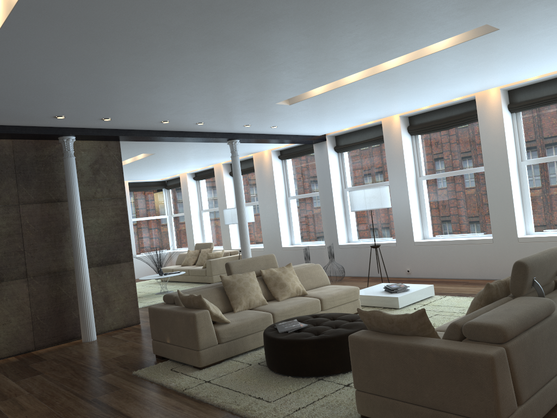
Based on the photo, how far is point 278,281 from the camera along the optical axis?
611 cm

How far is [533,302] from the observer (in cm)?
315

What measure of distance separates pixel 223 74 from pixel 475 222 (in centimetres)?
537

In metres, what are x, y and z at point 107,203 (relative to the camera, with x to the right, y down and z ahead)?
(-2.63, -0.08, 7.40)

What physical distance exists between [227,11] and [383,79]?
10.0ft

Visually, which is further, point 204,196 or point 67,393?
point 204,196

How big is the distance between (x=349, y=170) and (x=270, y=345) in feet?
21.1

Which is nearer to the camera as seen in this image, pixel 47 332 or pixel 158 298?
pixel 47 332

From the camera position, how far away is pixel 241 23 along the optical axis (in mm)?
3815

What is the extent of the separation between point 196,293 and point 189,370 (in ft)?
3.21

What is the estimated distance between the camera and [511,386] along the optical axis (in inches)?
105

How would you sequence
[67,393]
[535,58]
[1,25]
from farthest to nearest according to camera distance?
[535,58]
[67,393]
[1,25]

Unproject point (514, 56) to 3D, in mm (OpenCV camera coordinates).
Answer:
(2794, -1808, 5715)

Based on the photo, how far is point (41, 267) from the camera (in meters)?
6.70

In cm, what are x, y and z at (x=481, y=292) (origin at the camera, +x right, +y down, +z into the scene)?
(144, 59, 343)

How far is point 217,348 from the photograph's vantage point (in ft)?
16.1

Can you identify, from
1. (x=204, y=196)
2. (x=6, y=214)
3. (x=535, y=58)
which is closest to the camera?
(x=535, y=58)

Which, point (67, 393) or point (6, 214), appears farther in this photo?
point (6, 214)

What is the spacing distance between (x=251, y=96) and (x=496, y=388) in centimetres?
458

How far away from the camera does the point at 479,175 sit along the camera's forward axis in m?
8.19

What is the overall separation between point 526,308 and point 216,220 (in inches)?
455

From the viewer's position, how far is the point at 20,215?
21.6 feet

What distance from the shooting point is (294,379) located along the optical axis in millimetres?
4198
